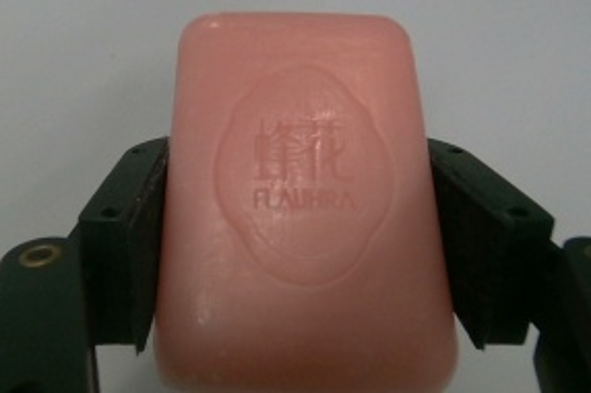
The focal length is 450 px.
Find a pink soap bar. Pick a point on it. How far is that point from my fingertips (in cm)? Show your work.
Where the fingertips would meet: at (282, 174), depth ≈ 11.4 cm
Pink soap bar: at (306, 300), depth ≈ 7.4 cm
Ahead = object depth − fingertip depth = 7.4 − 11.4 = -4.0 cm
Right of the fingertips ≈ 0.1 cm
Down from the fingertips ≈ 1.8 cm
Total distance = √(ahead² + right² + down²) = √((-4.0)² + 0.1² + 1.8²) = 4.4 cm
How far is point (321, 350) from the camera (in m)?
0.072
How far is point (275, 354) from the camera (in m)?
0.072
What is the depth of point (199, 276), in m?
0.076
